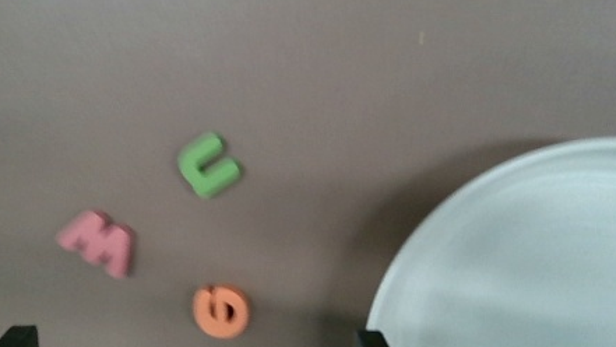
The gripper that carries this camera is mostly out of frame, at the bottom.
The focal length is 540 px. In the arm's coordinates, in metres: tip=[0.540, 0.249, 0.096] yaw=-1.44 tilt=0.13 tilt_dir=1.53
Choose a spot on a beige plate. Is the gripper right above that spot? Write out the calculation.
Beige plate: at (569, 270)
Where the gripper would land: (239, 247)
Error right in the picture ≈ 0.152 m
Error up in the picture ≈ -0.006 m
Picture right, in the arm's axes = (cos(yaw), sin(yaw)) = (cos(-1.44), sin(-1.44)) = (0.130, -0.991)
Picture up, in the arm's axes = (-sin(yaw), cos(yaw)) = (0.991, 0.130)
Move = error right · picture right + error up · picture up = 0.152 · (0.130, -0.991) + (-0.006) · (0.991, 0.130) = (0.014, -0.151) m
Target = tip + move = (0.540, 0.249) + (0.014, -0.151) = (0.554, 0.098) m
Length of the move = √(0.014² + (-0.151)²) = 0.152 m
Lined up (within 0.02 m)? 0.152 ≥ 0.02, so no
